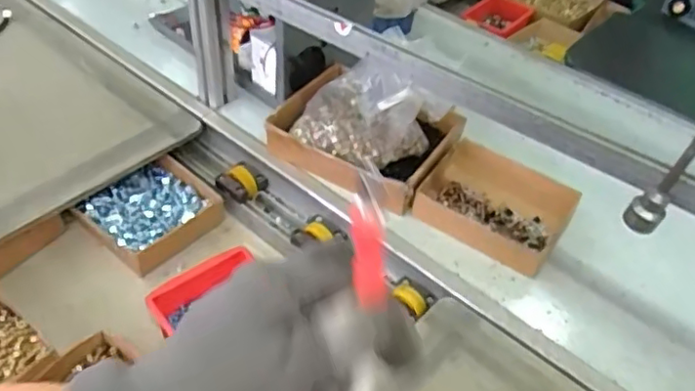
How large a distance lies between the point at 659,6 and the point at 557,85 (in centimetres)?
34.3

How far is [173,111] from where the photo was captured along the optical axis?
92.9cm

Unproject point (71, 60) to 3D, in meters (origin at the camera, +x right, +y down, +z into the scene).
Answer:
(-0.452, -0.221, 1.013)

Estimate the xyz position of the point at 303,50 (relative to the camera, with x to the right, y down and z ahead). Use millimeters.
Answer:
(-63, -206, 881)

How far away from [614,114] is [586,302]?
40.3 centimetres

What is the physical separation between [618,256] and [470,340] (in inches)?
9.36

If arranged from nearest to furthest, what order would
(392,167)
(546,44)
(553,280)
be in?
(553,280) < (392,167) < (546,44)

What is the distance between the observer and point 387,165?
2.650 feet

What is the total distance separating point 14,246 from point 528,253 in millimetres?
637

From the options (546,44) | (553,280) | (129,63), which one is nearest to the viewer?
(553,280)

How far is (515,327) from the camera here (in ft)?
2.259

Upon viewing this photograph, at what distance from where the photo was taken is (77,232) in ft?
2.784

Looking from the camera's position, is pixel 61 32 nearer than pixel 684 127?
No

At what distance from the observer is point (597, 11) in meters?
1.311

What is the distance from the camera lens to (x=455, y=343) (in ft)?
2.174

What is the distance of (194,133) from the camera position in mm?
905

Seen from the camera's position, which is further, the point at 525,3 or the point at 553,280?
the point at 525,3

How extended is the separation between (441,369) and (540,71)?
0.638 meters

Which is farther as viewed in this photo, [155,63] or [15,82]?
[155,63]

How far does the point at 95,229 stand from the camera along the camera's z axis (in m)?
0.816

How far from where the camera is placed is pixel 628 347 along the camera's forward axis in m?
0.669

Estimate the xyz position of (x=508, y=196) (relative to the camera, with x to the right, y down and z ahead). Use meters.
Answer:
(0.212, 0.002, 0.816)

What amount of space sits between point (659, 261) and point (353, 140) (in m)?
0.406
